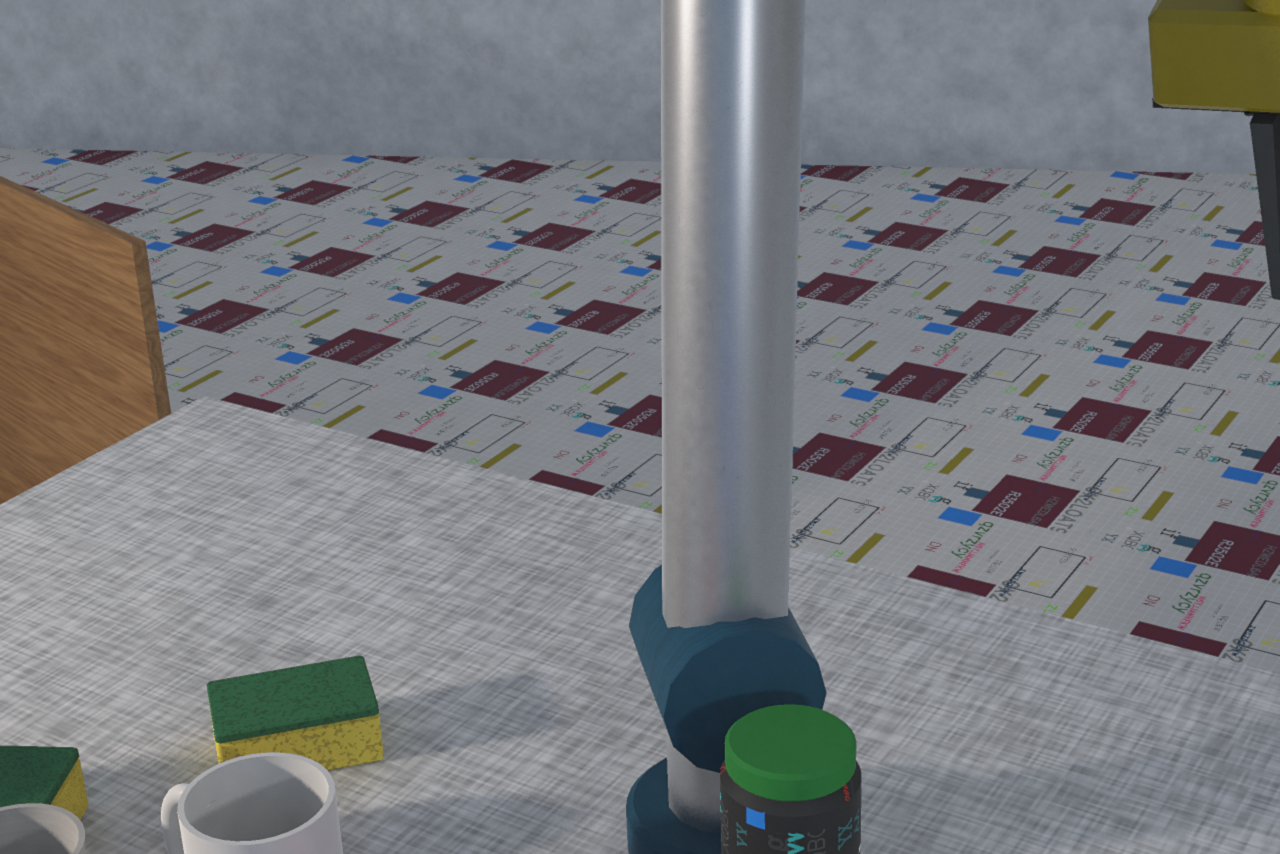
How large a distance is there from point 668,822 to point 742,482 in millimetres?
207

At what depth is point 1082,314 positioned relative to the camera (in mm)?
3421

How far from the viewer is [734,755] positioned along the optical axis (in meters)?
0.925

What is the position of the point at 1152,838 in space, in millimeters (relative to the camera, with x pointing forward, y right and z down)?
(1077, 275, 221)

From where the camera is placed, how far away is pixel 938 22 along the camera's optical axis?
403.7 centimetres

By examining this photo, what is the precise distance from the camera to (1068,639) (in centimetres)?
126.2

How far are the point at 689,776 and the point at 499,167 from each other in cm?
333.7

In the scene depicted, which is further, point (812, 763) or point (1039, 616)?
point (1039, 616)

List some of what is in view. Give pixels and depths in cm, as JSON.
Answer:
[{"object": "jar", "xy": [790, 784], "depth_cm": 90.9}]

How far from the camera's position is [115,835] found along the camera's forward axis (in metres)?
1.113

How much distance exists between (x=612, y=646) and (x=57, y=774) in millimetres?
353

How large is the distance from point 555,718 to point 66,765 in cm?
28.3

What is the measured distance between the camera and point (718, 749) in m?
0.997

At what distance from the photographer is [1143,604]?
100.34 inches

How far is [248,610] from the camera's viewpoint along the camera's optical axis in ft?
4.369

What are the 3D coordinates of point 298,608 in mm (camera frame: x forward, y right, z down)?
(1332, -227, 120)

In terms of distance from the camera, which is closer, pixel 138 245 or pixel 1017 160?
pixel 138 245

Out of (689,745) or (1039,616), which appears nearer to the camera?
(689,745)
